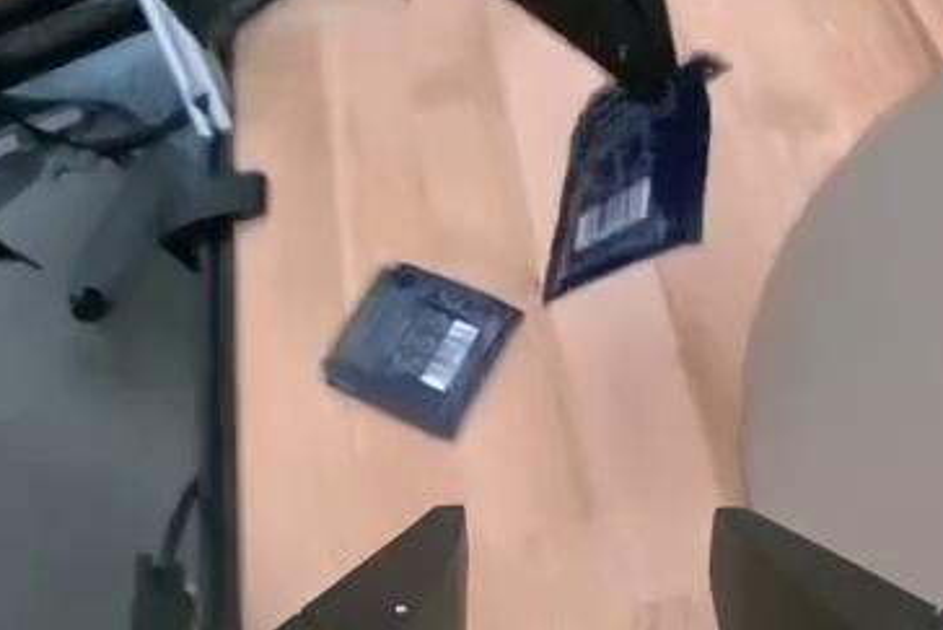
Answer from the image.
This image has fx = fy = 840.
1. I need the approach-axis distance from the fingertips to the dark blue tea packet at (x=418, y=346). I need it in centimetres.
25.2 cm more.
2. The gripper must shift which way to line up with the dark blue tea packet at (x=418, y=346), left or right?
left
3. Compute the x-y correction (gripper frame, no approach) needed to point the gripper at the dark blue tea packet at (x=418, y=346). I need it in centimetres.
Move 5.4 cm to the left and 5.0 cm down.
